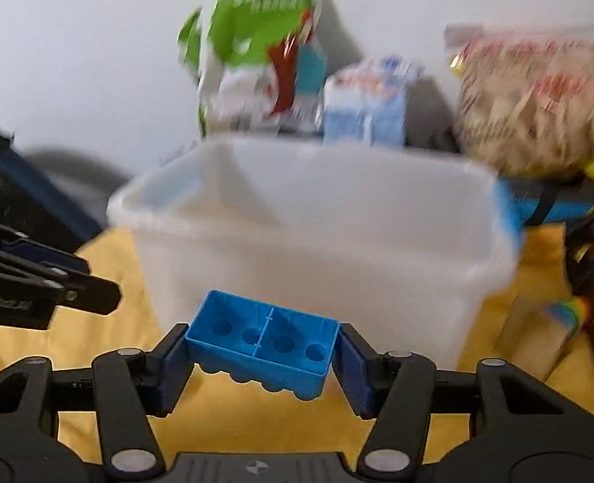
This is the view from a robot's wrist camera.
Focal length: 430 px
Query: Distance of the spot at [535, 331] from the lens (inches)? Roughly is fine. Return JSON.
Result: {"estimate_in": 12}
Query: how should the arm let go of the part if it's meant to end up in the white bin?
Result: Lift it above the bin's rim, move it over the opening, then lower it in and release gently.
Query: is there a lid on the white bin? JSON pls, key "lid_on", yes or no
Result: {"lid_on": "no"}
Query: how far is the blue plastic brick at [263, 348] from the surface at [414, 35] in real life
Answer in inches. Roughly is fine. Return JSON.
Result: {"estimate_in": 24}
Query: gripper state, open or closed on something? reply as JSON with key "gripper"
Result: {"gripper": "closed on something"}
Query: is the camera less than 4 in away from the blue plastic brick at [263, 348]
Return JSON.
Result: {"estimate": false}
